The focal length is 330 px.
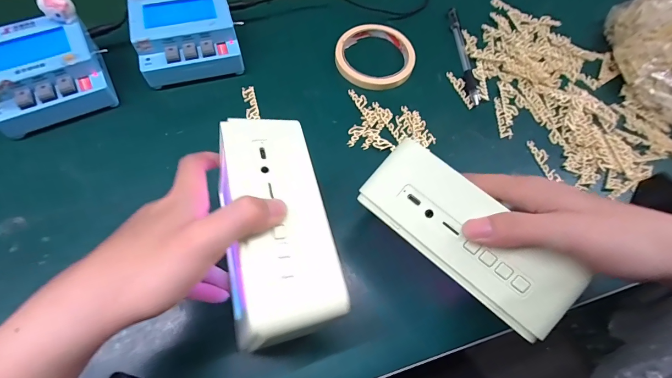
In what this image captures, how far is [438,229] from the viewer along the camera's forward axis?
0.674 ft

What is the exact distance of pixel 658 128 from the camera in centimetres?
37.0

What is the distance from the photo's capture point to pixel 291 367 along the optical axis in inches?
10.69

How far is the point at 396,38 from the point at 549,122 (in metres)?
0.202

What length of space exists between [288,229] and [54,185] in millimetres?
263

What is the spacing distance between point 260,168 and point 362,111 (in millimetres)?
187

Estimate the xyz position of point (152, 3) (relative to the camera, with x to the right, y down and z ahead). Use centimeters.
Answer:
(-19.8, -20.1, 35.4)

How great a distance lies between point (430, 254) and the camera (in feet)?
0.673

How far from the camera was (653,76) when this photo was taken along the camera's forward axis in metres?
0.370

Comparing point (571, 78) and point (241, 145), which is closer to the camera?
point (241, 145)

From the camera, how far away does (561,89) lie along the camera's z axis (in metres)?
0.388

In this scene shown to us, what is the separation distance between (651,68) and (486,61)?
0.173 m

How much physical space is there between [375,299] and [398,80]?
24.1 centimetres

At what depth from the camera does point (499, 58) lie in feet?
1.324

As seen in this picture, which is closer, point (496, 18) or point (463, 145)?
point (463, 145)

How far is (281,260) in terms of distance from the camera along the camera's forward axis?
17.9cm

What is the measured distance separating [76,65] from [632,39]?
0.613 m

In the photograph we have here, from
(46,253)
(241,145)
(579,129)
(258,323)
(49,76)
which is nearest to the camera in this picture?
(258,323)

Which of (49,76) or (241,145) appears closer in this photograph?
(241,145)

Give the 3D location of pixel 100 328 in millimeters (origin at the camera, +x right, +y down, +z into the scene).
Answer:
(-104, 62, 145)

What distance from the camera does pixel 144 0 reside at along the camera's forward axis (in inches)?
13.84

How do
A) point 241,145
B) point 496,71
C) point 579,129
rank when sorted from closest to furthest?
point 241,145 < point 579,129 < point 496,71

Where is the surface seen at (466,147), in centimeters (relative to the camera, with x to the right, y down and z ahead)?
(14.1, -4.5, 35.3)
